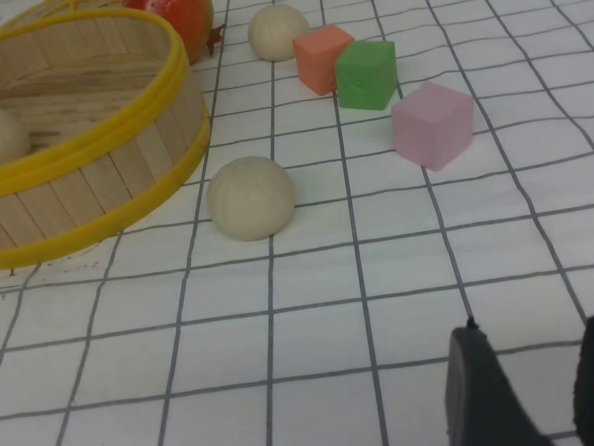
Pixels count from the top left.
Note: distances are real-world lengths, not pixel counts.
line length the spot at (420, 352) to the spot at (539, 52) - 27.7cm
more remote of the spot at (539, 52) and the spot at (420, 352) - the spot at (539, 52)
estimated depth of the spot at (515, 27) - 45.0cm
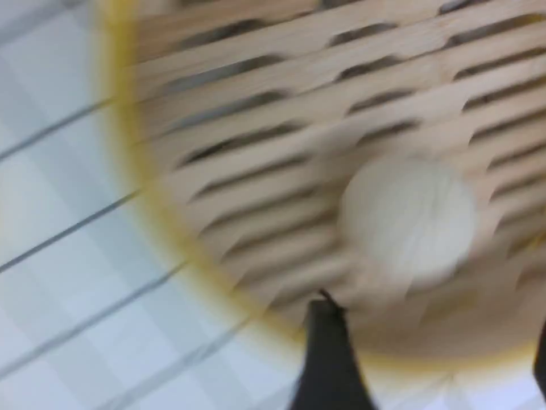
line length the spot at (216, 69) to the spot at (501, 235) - 14.3cm
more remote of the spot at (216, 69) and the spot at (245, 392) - the spot at (245, 392)
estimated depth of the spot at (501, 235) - 23.3cm
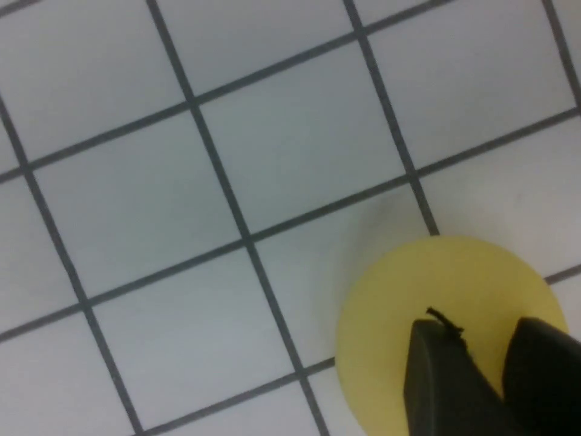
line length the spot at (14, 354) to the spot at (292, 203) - 8.7cm
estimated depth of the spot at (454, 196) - 15.0cm
